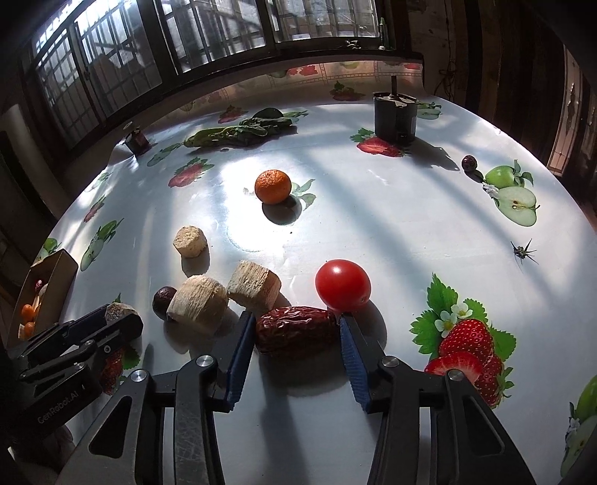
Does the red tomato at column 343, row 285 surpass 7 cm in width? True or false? false
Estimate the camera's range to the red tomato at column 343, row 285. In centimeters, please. 11.4 cm
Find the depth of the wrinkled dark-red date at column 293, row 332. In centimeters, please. 11.0 cm
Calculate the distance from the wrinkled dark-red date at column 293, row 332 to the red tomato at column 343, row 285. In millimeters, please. 34 mm
